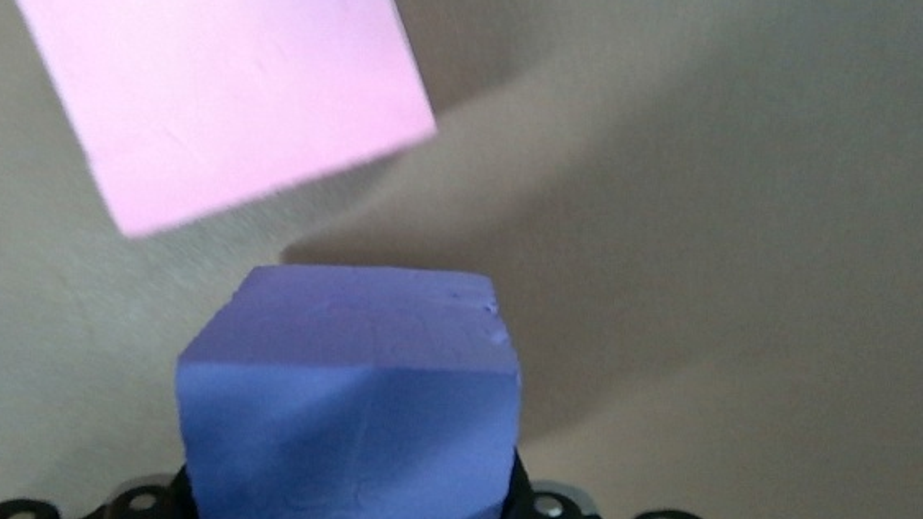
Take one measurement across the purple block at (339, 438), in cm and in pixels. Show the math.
Real span ≈ 5.9 cm
Endpoints: (184, 438), (514, 438)
Apparent span = 514 − 184 = 330 px
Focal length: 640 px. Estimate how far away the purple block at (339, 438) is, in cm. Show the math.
Depth = focal length × real span / apparent span = 640 × 5.9 / 330 = 11.4 cm
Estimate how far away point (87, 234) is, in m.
0.177
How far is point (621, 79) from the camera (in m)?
0.160
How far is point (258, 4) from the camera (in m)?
0.104
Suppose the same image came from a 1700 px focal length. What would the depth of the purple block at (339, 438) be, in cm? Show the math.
Depth = focal length × real span / apparent span = 1700 × 5.9 / 330 = 30.4 cm
